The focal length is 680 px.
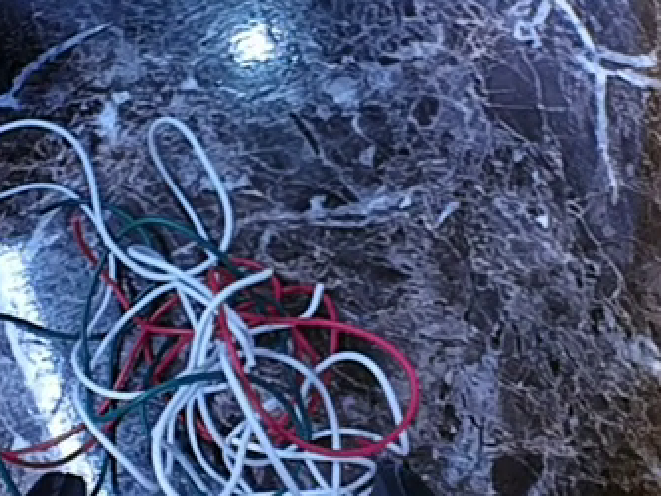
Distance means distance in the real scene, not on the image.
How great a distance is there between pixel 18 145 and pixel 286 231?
0.328 ft

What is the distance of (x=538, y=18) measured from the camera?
0.224 m

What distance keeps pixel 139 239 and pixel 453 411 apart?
0.365 feet

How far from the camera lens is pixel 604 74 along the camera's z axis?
21.9 cm

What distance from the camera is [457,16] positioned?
0.225m

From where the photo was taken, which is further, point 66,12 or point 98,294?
point 66,12

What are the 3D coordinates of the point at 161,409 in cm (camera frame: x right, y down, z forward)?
(-5.0, 5.0, 20.0)

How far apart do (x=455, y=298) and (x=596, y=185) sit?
0.197ft

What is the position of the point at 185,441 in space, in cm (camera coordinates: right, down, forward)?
(-4.2, 5.9, 19.8)

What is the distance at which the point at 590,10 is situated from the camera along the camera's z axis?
0.224m

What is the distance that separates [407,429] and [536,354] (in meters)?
0.045

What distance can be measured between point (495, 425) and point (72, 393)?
0.428ft

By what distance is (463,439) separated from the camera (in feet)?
0.649

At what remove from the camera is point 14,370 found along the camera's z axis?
0.667 ft

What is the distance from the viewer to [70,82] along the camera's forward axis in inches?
8.79

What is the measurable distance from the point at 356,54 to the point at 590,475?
156 millimetres

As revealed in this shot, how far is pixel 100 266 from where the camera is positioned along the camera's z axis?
0.688ft

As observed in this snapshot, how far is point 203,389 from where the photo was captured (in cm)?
20.0

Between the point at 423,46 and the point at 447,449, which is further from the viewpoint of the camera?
the point at 423,46

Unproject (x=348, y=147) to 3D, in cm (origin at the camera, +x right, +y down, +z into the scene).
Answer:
(0.6, -3.2, 21.6)
